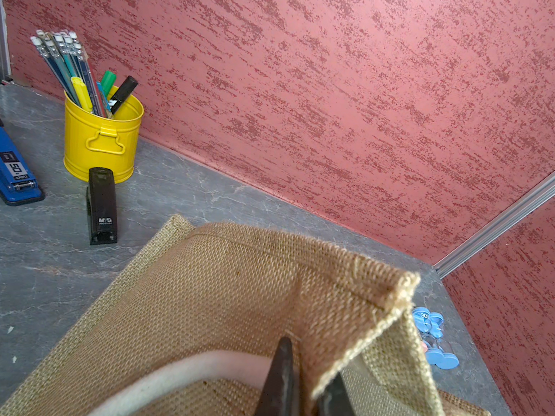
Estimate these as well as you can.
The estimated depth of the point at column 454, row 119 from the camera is 0.52 meters.
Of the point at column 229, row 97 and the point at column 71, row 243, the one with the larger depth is the point at column 229, row 97.
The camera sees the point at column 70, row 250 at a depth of 0.35 meters.
